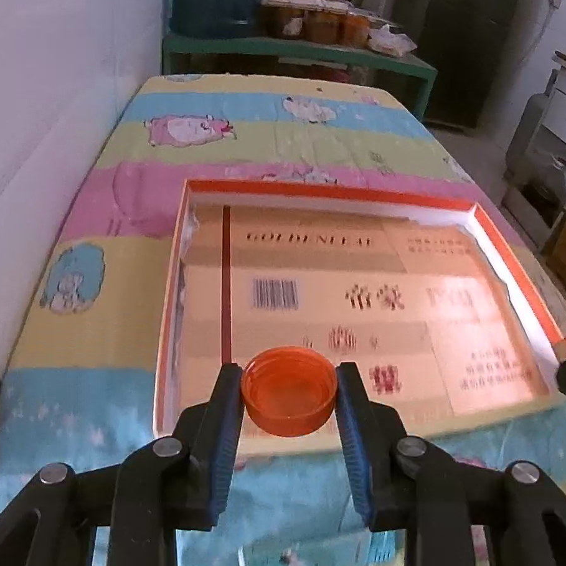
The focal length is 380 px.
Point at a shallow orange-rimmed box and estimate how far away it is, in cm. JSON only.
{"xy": [338, 191], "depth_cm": 34.8}
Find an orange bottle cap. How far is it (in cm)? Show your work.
Location: (289, 390)
Edge pixels: (289, 345), (289, 438)
Span in pixels = 438 − 345 = 93 px
Real span ≈ 3.0 cm
Distance from the camera = focal length × real span / span in pixels = 380 × 3.0 / 93 = 12.3 cm
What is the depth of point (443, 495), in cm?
6.1
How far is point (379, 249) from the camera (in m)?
0.334
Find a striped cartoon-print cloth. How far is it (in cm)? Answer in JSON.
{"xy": [232, 132], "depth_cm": 46.8}
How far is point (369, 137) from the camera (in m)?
0.520
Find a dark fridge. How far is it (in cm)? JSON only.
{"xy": [469, 9], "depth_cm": 154.1}
